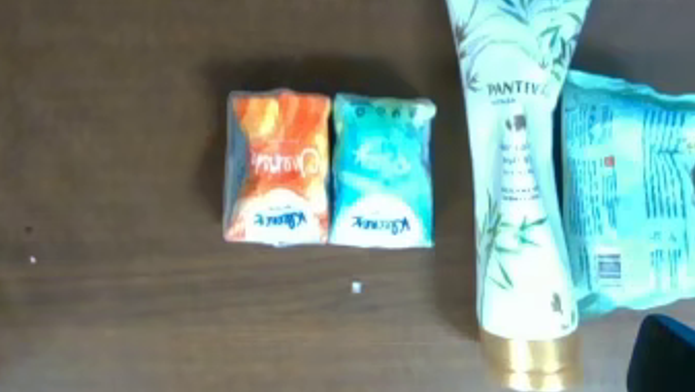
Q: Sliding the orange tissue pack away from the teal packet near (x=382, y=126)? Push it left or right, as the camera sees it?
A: left
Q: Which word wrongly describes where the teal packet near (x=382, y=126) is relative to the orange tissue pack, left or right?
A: left
